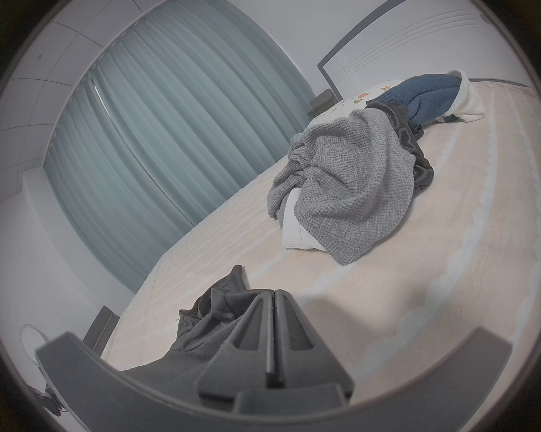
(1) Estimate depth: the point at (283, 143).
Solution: The z-distance from the camera to the point at (283, 143) is 124.7 centimeters.
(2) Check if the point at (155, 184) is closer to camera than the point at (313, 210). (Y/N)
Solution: N
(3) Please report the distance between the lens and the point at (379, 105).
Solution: The point at (379, 105) appears at a camera distance of 14.6 centimeters.
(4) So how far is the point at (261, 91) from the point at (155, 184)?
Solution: The distance of the point at (261, 91) from the point at (155, 184) is about 130.4 centimeters.
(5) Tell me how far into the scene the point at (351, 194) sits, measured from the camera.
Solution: Measured from the camera, the point at (351, 194) is 11.8 centimeters away.
